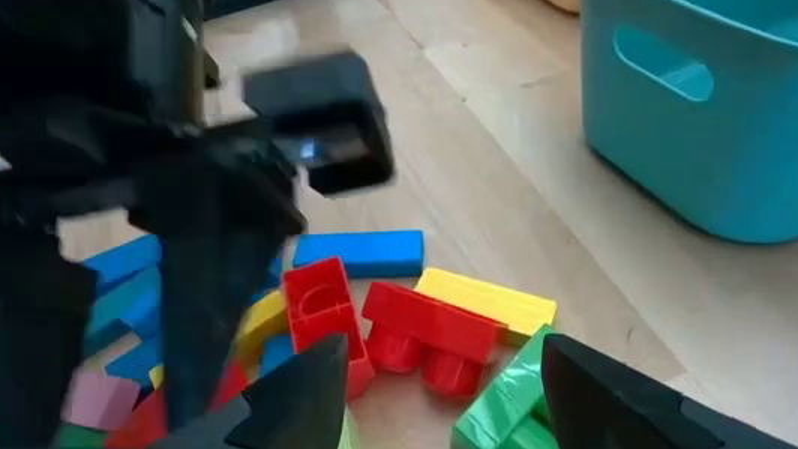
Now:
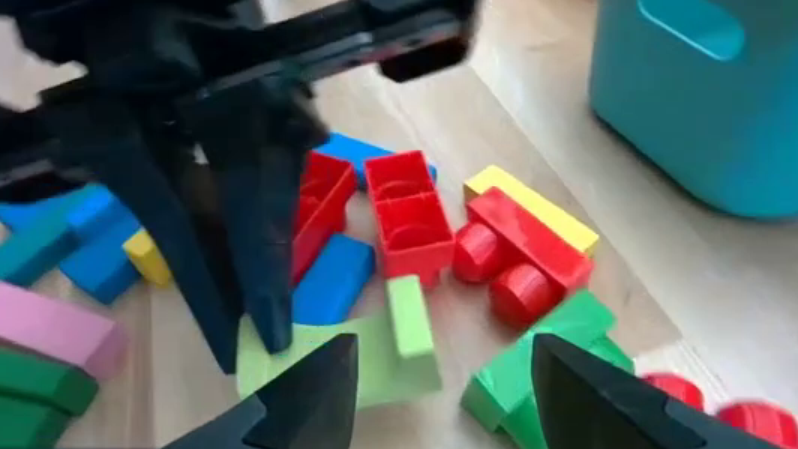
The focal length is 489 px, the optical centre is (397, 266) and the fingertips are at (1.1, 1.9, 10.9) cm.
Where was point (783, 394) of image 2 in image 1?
[790, 423]
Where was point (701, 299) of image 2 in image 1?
[704, 331]
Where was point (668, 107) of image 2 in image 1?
[656, 144]
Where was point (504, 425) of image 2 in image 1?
out of view
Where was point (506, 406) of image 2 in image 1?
out of view
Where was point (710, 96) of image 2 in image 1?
[692, 135]
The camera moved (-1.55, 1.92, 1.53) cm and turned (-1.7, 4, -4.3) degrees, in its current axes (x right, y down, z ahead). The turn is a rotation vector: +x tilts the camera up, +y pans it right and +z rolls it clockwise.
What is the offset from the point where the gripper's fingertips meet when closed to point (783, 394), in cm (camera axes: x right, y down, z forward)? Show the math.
In image 1: (790, 423)
Lens distortion: small
With the camera's turn undone = (790, 423) rotated by (1.7, -4, 4.3) degrees = (722, 426)
Disparity in x = 722 - 783 = -61 px
Pixels from centre = 722 - 397 = 325 px
Depth = (focal length × move right - pixels from centre × move ahead) / disparity = (489 × (-1.55) - 325 × 1.53) / (-61) = (-757.95 - 497.25) / (-61) = -1255.2 / (-61) = 20.6 cm
Right of the camera ≈ 16.5 cm
Down from the camera ≈ 5.5 cm
From the fingertips = (right, down, depth) - fingertips = (16.5, 5.5, 20.6) - (1.1, 1.9, 10.9) = (15.4, 3.6, 9.7) cm
Between the fingers? no
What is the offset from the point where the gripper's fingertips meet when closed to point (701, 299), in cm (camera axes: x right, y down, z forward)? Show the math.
In image 1: (704, 331)
Lens distortion: small
With the camera's turn undone = (704, 331) rotated by (1.7, -4, 4.3) degrees = (652, 335)
Disparity in x = 652 - 701 = -49 px
Pixels from centre = 652 - 397 = 255 px
Depth = (focal length × move right - pixels from centre × move ahead) / disparity = (489 × (-1.55) - 255 × 1.53) / (-49) = (-757.95 - 390.15) / (-49) = -1148.1 / (-49) = 23.4 cm
Right of the camera = (x - centre x) × depth / focal length = (701 - 397) × 23.4 / 489 = 14.5 cm
Down from the camera = (y - centre y) × depth / focal length = (299 - 266) × 23.4 / 489 = 1.6 cm
From the fingertips = (right, down, depth) - fingertips = (14.5, 1.6, 23.4) - (1.1, 1.9, 10.9) = (13.4, -0.3, 12.5) cm
Between the fingers? no
